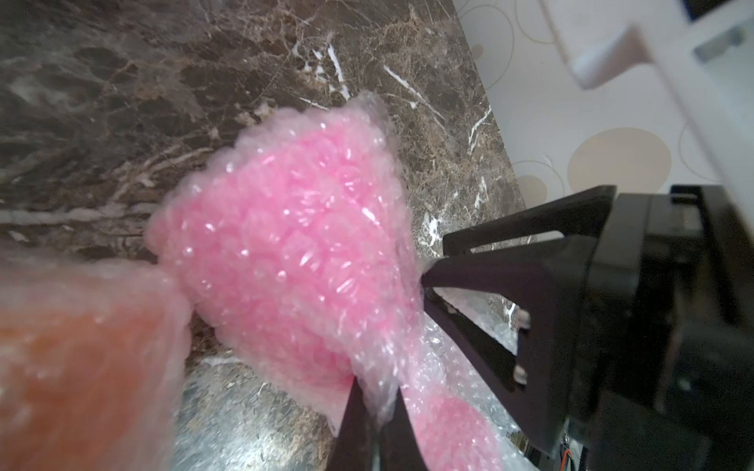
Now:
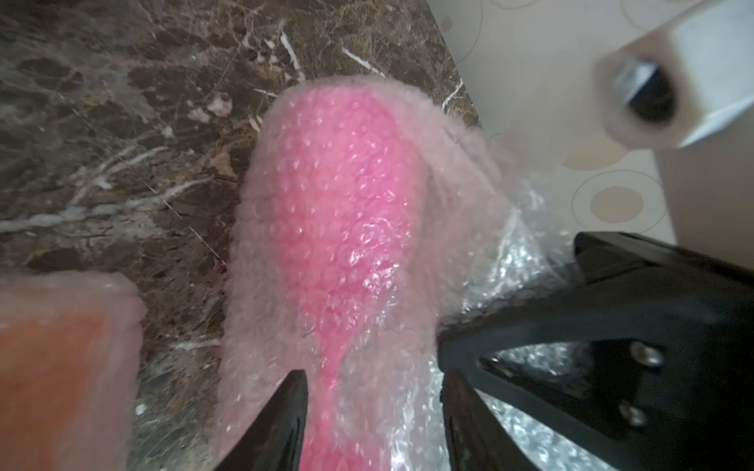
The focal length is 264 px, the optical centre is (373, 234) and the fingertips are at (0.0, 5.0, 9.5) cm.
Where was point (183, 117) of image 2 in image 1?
[230, 120]
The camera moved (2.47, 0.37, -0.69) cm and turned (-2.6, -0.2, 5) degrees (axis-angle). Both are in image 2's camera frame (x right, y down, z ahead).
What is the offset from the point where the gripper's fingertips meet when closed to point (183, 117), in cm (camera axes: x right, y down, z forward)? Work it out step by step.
Match in image 1: (230, 120)
Lens distortion: small
Corrected for the turn = (230, 120) rotated by (2.6, 0.2, -5) degrees = (218, 119)
Disparity in x = 218 - 183 = 35 px
Pixels from centre = 218 - 373 = -155 px
Depth = (focal length * move right - pixels from centre * move ahead) / disparity = (264 * 2.47 - (-155) * (-0.69)) / 35 = (652.08 - 106.95) / 35 = 545.13 / 35 = 15.6 cm
Right of the camera ≈ -11.2 cm
Down from the camera ≈ -6.5 cm
From the fingertips = (right, down, depth) - fingertips = (-11.2, -6.5, 15.6) - (0.0, 5.0, 9.5) = (-11.2, -11.5, 6.1) cm
If I closed now, would that point be between the fingertips? no
